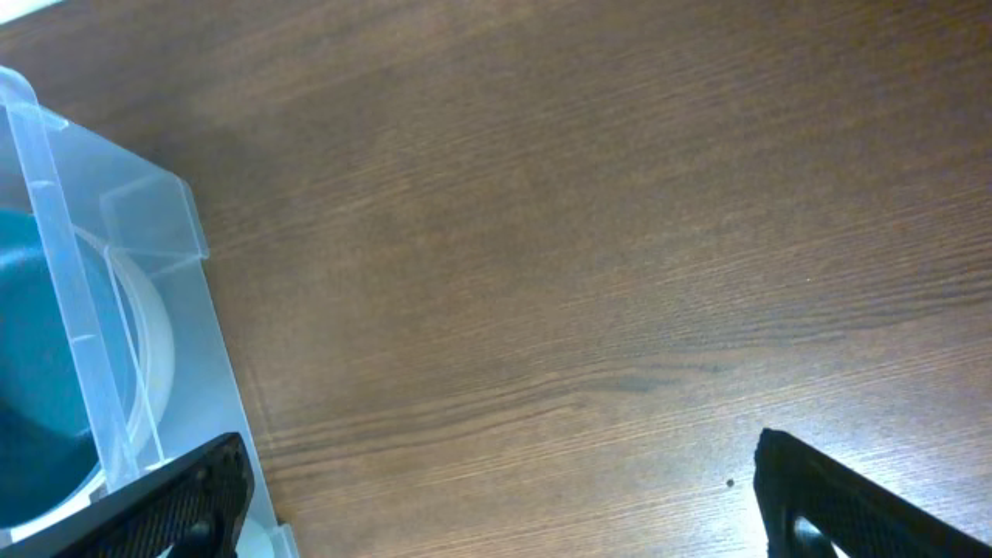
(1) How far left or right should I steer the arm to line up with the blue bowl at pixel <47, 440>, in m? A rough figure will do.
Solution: 0.32m left
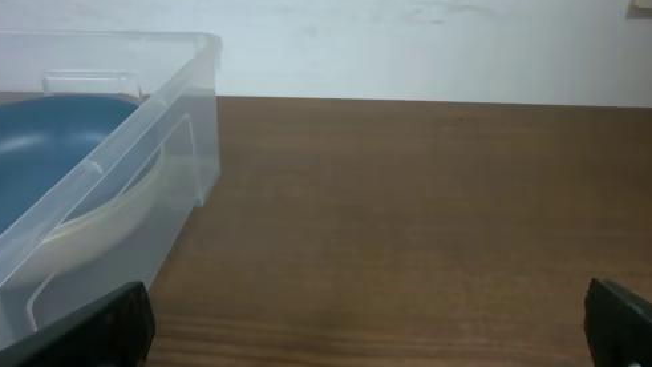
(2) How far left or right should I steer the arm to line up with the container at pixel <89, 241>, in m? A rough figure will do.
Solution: 0.15m left
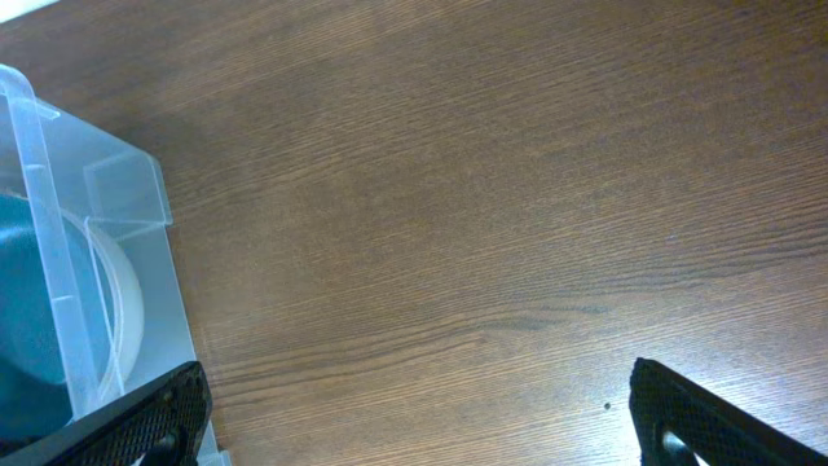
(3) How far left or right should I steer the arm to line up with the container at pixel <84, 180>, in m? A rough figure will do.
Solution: 0.24m left
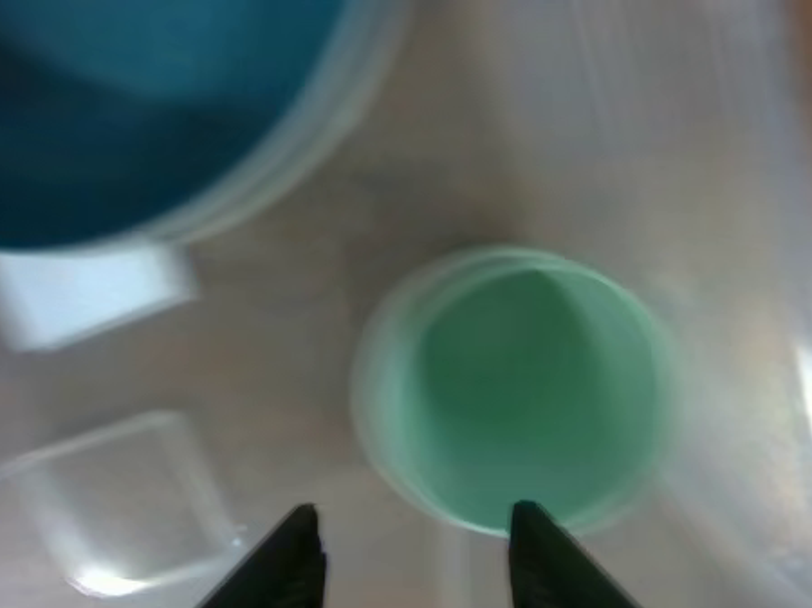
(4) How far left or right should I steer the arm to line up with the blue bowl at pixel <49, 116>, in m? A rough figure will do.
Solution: 0.12m left
